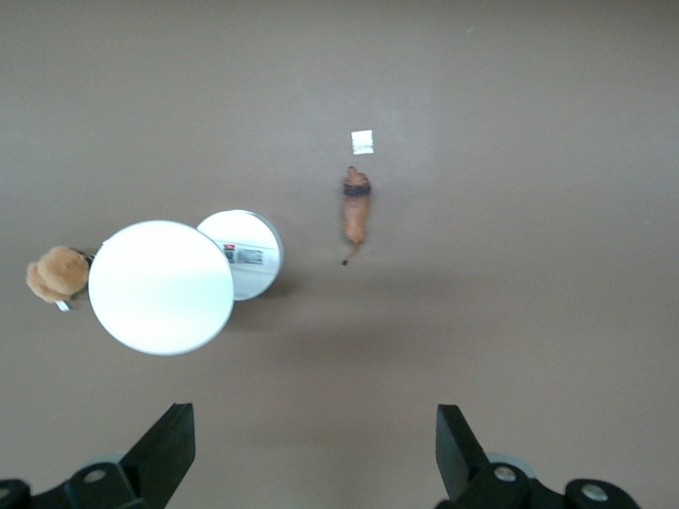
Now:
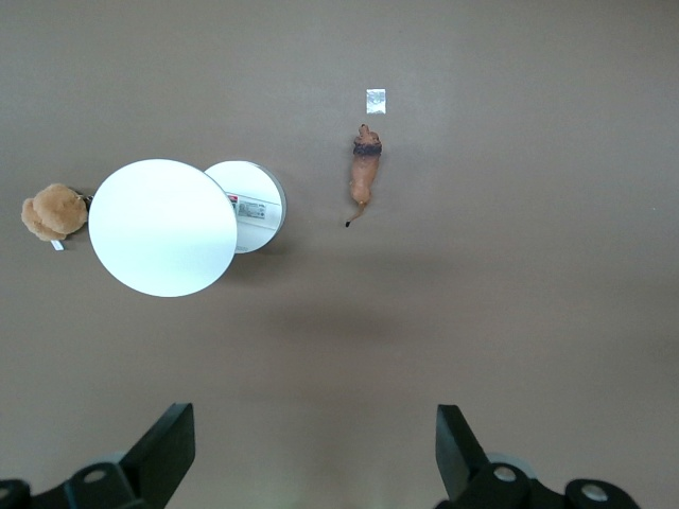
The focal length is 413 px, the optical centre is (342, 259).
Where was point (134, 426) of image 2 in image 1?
hidden
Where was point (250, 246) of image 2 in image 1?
[251, 292]
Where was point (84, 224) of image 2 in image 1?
[86, 284]
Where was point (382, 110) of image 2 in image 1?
[369, 150]
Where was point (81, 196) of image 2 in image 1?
[83, 256]
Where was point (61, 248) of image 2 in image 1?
[66, 308]
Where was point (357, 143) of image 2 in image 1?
[346, 185]
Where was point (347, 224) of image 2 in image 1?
[344, 262]
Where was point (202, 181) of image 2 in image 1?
[195, 238]
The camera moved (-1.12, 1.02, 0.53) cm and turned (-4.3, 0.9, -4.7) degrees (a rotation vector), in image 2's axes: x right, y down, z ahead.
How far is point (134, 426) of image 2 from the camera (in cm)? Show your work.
In image 1: hidden, so can't triangulate
Depth by eye ≈ 62.9 cm
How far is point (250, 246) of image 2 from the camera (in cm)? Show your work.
In image 1: (251, 292)
Lens distortion: small
With the camera's turn undone = (251, 292) rotated by (4.3, -0.9, 4.7) degrees = (243, 253)
Disparity in x = 243 - 250 = -7 px, too small to triangulate
Depth by eye ≈ 53.3 cm
